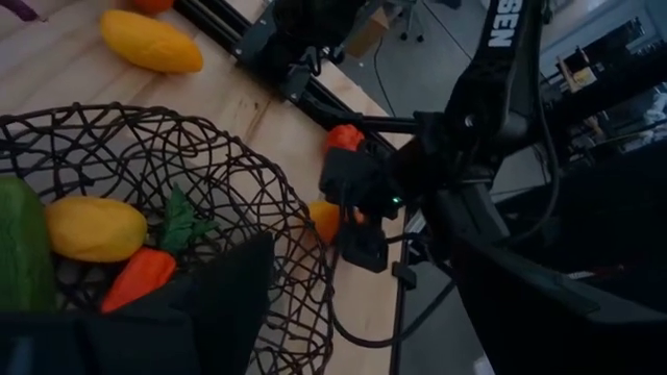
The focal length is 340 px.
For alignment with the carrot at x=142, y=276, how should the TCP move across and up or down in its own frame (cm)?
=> 17.6 cm to the left / 11.2 cm down
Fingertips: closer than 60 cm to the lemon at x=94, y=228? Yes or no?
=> yes
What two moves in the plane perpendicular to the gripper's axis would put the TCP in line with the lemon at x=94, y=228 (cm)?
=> 20.5 cm to the left / 6.5 cm down
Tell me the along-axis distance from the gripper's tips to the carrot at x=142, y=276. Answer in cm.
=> 14.7 cm
